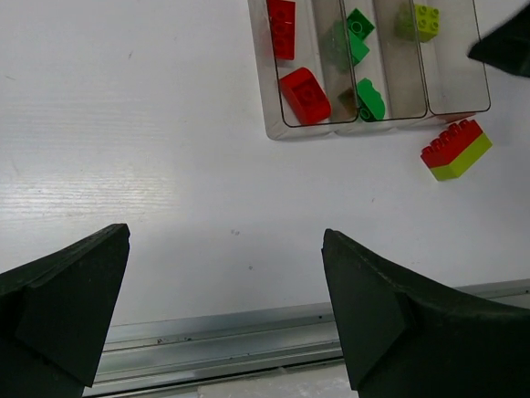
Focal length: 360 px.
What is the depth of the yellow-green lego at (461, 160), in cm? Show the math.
Physical size ~ 7.1 cm
Opposite edges: (436, 178), (490, 141)
Size in the image = sqrt((490 - 436)**2 + (178 - 141)**2) = 65 px
Depth = focal length * physical size / size in the image = 360 * 7.1 / 65 = 39.3 cm
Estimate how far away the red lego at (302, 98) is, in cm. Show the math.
Physical size ~ 3.7 cm
Opposite edges: (290, 106), (321, 88)
Size in the image = sqrt((321 - 290)**2 + (106 - 88)**2) = 36 px
Depth = focal length * physical size / size in the image = 360 * 3.7 / 36 = 37.0 cm
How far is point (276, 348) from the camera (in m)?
0.381
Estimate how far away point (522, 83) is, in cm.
46.5
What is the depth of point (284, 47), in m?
0.375
